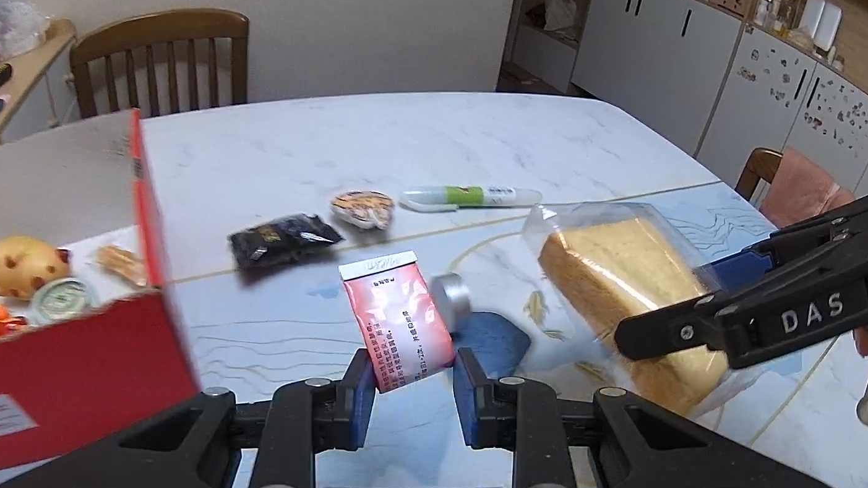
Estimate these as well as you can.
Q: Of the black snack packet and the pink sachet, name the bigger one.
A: The black snack packet
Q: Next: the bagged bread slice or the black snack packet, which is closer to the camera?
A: The bagged bread slice
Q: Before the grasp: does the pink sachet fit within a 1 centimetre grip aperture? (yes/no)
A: No
